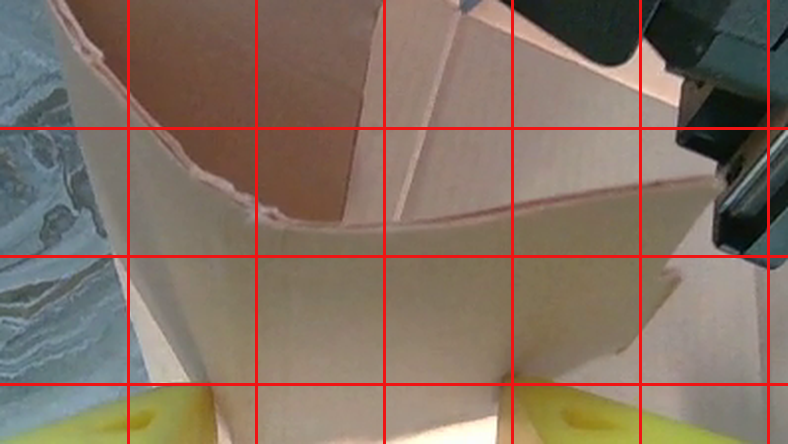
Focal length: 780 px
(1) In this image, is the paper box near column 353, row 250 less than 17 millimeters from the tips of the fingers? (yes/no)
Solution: no
